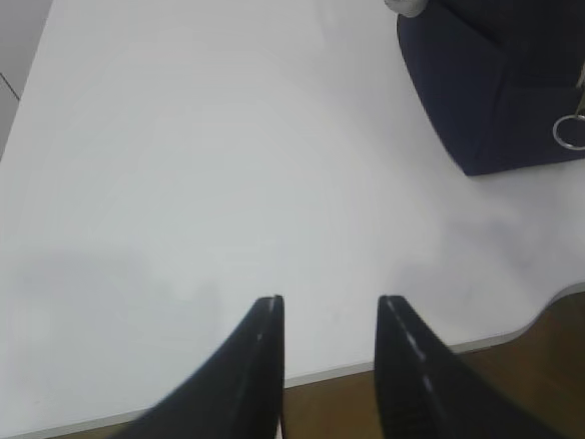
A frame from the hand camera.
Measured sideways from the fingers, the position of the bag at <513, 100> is 13cm to the right.
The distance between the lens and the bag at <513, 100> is 34cm.
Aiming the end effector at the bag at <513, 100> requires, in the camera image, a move up.
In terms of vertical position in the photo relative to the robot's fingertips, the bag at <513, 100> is further up.
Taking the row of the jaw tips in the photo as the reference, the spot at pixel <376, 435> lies below it.
